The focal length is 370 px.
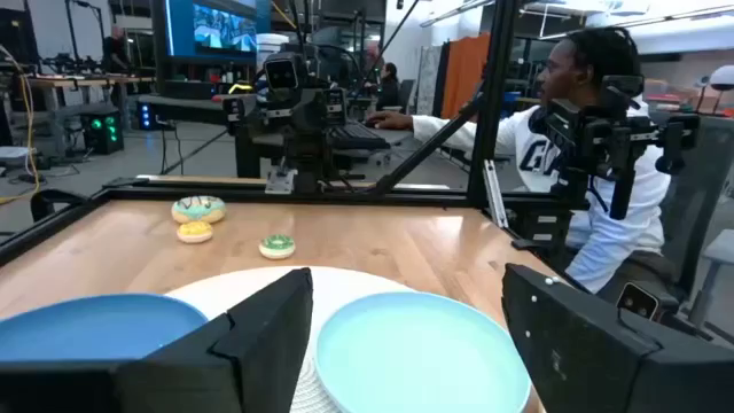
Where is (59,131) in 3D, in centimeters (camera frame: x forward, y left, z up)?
(409.5, 346.9, 88.0)

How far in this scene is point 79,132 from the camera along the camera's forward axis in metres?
4.40

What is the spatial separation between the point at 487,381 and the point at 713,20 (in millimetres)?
5672

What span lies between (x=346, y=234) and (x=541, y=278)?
21.53 inches

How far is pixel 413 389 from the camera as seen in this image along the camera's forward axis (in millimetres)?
309

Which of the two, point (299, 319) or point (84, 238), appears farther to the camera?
point (84, 238)

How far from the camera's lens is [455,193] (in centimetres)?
86.7

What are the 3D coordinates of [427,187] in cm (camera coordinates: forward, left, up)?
(88.8, -13.6, 5.4)

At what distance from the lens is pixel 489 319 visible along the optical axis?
385 millimetres

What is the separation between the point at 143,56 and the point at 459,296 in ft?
18.12

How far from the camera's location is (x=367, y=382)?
314mm

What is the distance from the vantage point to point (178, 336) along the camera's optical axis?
0.33m

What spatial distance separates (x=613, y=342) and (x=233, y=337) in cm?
6.5

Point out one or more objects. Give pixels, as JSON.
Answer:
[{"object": "person", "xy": [627, 225]}]

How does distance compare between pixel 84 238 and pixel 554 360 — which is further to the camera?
pixel 84 238

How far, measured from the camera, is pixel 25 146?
4068 mm

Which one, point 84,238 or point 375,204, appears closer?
point 84,238

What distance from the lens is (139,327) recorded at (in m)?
0.34
